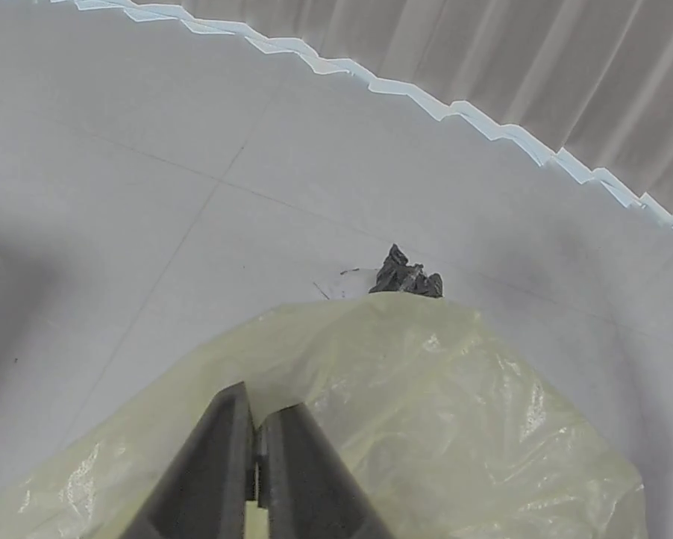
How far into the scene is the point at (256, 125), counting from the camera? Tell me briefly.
The depth of the point at (256, 125) is 71.2 centimeters.
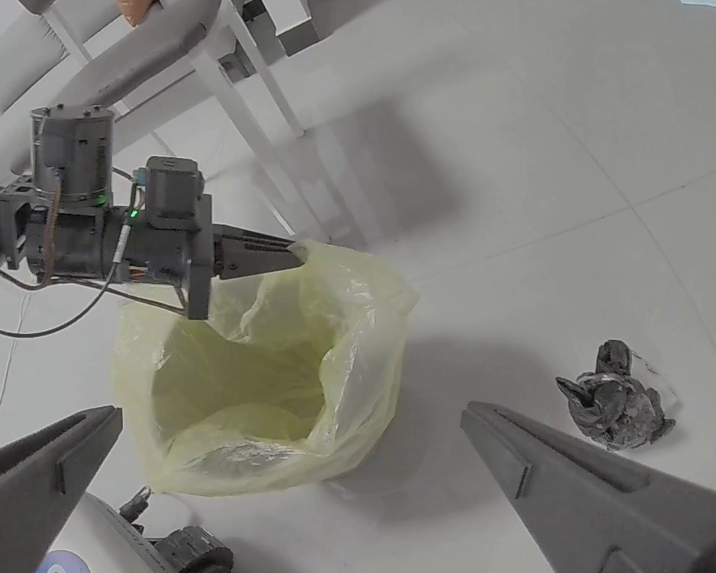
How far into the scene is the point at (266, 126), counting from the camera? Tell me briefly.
The depth of the point at (266, 126) is 96.9 centimeters.
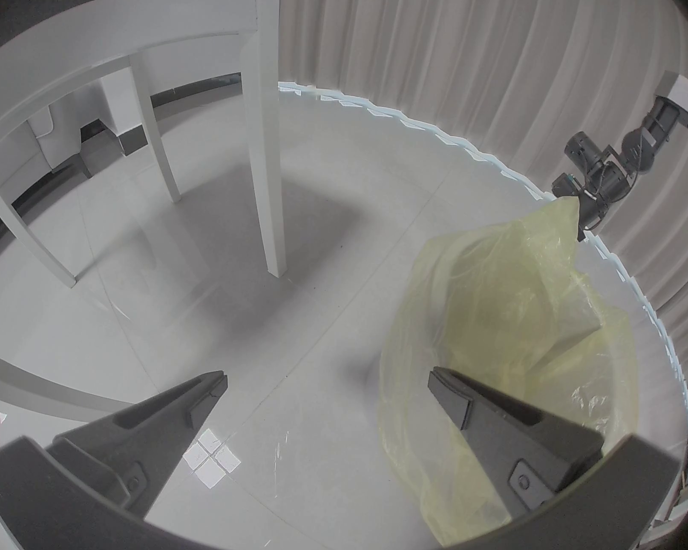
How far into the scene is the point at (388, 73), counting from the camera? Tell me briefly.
The depth of the point at (388, 73) is 92.6 centimeters.
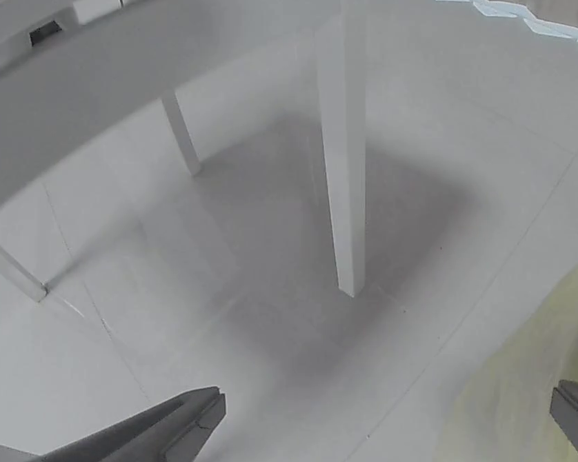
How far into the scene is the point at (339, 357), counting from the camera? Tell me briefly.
The depth of the point at (339, 357) is 41.8 centimeters.
